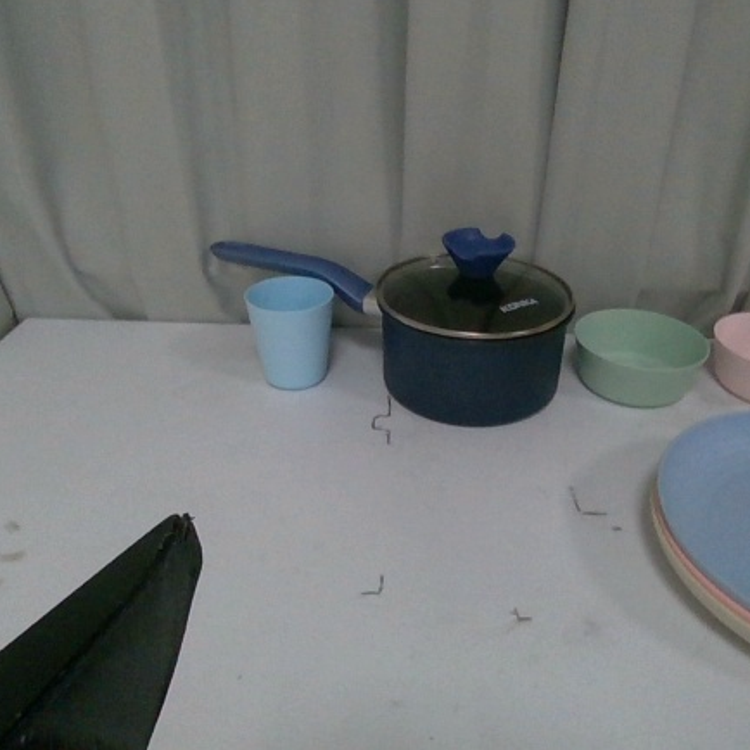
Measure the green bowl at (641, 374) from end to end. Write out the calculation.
Real size ≈ 11.3 cm
Endpoints: (576, 358), (705, 358)
Size in pixels = 705 - 576 = 129 px
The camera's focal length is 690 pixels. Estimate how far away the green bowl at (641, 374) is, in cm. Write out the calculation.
Depth = focal length * real size / size in pixels = 690 * 11.3 / 129 = 60.4 cm
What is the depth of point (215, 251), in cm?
65.8
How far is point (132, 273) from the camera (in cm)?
68.8
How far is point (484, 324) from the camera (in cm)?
53.6
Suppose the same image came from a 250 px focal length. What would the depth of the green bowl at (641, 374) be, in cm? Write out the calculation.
Depth = focal length * real size / size in pixels = 250 * 11.3 / 129 = 21.9 cm
